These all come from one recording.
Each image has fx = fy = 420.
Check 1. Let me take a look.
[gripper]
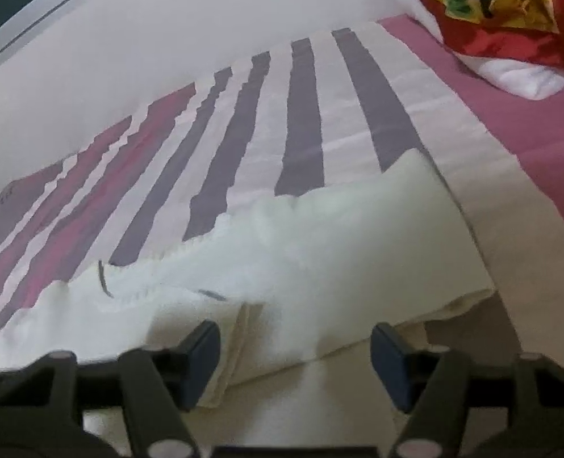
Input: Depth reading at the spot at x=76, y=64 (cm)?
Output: 104.6 centimeters
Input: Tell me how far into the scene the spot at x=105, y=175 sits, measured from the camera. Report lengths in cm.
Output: 76.5 centimeters
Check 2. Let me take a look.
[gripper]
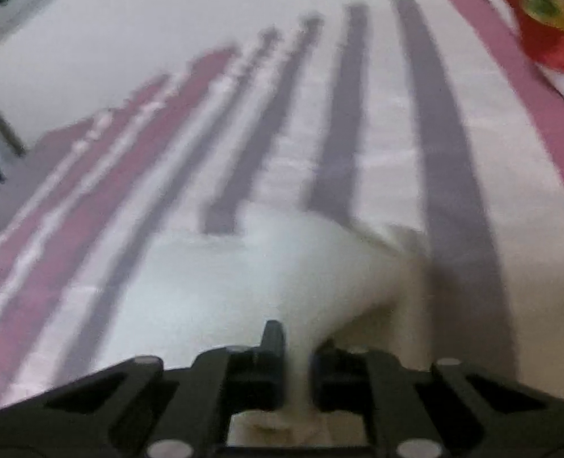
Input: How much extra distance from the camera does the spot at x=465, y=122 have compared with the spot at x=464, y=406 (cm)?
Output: 29.9 centimeters
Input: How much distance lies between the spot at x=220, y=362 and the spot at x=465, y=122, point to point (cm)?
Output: 35.8 centimeters
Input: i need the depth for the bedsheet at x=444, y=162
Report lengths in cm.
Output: 33.4 centimeters
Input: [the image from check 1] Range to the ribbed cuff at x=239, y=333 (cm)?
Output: 27.1 centimeters
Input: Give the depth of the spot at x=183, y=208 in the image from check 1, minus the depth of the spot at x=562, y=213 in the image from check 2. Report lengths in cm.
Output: 24.1 centimeters
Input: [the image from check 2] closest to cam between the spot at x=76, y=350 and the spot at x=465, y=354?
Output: the spot at x=465, y=354
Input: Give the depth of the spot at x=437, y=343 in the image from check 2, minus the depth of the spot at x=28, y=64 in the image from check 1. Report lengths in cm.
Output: -82.0 centimeters
